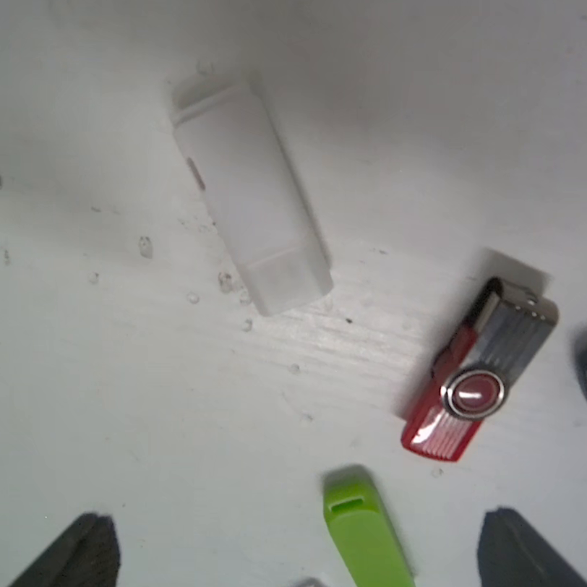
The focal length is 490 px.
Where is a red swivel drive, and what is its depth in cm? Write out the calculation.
Position in the image: (480, 367)
Edges: (420, 454), (533, 284)
Span in the image = √((533 - 420)² + (454 - 284)²) = 204 px
True span ≈ 5.6 cm
Distance = focal length · true span / span in the image = 490 · 5.6 / 204 = 13.5 cm
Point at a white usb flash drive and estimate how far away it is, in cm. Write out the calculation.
Position in the image: (251, 194)
Edges: (203, 76), (298, 307)
Span in the image = √((298 - 203)² + (307 - 76)²) = 250 px
True span ≈ 5.7 cm
Distance = focal length · true span / span in the image = 490 · 5.7 / 250 = 11.2 cm
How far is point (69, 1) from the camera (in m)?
0.101
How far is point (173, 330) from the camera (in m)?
0.134
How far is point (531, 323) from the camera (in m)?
0.123
